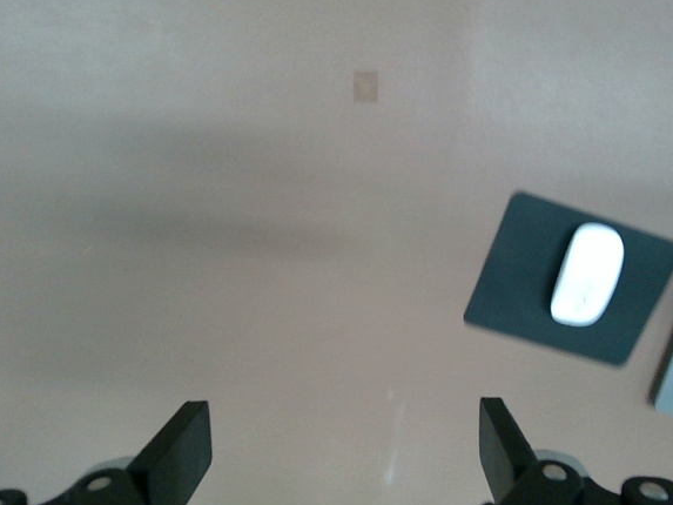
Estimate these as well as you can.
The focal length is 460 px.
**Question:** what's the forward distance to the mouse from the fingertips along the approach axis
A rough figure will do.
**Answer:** 0.32 meters

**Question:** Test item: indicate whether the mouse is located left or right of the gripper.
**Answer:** Right

